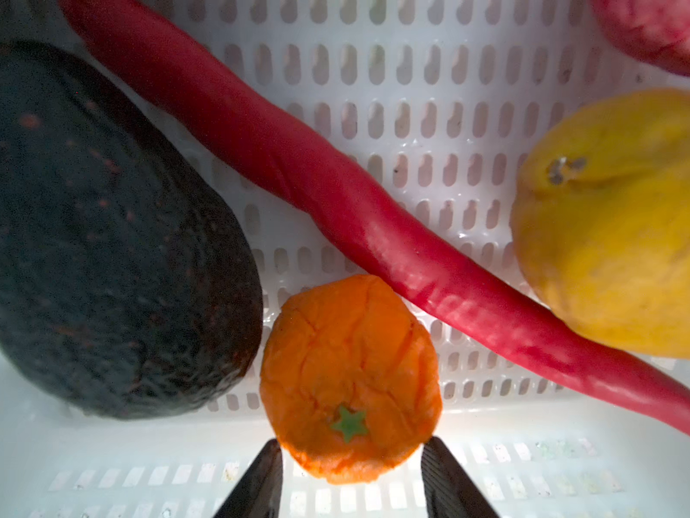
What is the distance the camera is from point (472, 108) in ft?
0.36

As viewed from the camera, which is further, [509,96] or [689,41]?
[509,96]

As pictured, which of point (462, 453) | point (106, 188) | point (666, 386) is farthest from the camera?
point (462, 453)

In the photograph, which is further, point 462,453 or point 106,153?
point 462,453

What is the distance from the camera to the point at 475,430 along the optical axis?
0.483 feet

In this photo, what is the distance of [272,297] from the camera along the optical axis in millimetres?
125

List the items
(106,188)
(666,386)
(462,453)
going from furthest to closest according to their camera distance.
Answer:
(462,453)
(666,386)
(106,188)

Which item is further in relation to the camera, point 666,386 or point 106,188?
point 666,386

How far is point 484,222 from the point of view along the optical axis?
120 mm

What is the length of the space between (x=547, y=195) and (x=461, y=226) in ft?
0.14

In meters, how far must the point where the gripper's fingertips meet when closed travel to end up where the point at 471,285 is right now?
0.07

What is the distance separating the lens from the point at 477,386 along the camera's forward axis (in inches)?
5.60

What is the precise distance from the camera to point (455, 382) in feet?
0.46

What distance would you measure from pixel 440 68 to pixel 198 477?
18.9cm

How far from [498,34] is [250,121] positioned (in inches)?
3.46

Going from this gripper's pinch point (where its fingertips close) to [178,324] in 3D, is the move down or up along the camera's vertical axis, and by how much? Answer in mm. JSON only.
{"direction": "up", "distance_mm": 43}

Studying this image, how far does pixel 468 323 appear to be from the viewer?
10.4 cm

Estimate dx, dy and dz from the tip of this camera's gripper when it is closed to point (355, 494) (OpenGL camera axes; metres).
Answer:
(0.003, -0.041, -0.034)

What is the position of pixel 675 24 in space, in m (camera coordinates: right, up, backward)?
(0.075, 0.049, -0.068)

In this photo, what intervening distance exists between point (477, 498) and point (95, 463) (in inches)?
6.79

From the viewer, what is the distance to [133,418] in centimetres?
7.8

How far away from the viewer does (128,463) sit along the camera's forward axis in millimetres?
136

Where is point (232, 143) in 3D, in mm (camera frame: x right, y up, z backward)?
(-34, 32, -91)

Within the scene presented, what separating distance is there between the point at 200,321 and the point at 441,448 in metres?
0.07

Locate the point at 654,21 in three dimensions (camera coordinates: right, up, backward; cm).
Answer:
(7.3, 5.2, -7.0)

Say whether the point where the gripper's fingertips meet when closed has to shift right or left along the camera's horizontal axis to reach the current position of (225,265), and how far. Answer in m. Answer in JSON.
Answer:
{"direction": "left", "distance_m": 0.034}
